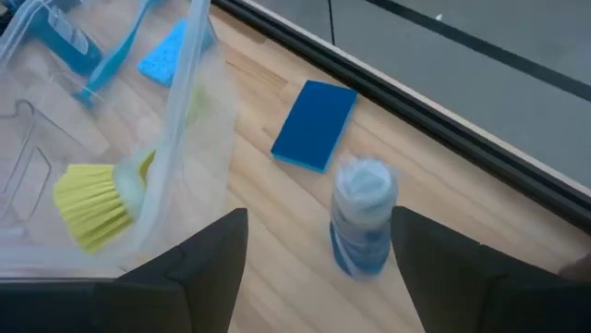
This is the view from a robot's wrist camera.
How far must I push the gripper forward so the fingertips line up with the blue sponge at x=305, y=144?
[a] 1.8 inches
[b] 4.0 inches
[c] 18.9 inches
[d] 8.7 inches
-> d
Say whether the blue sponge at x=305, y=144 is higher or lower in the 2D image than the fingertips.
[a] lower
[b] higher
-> b
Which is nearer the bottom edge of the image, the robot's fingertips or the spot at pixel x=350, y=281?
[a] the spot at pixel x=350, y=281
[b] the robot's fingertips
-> a
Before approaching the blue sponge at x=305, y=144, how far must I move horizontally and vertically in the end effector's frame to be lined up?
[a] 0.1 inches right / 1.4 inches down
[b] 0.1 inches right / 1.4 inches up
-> a
